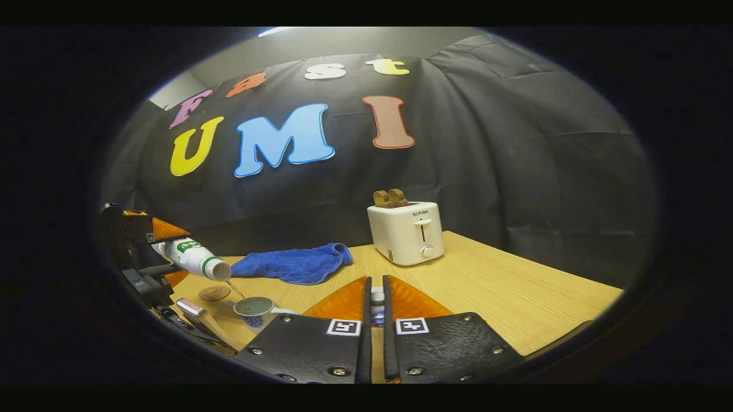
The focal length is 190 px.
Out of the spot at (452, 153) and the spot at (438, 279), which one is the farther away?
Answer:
the spot at (452, 153)
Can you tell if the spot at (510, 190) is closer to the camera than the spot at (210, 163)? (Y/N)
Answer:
Y
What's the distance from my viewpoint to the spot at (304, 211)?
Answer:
0.583 metres
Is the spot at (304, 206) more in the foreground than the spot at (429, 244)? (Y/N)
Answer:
N
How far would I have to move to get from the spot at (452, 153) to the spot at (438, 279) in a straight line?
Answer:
0.491 metres
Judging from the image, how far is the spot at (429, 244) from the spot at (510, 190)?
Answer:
0.326 metres
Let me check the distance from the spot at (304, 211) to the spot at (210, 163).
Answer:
0.465 metres
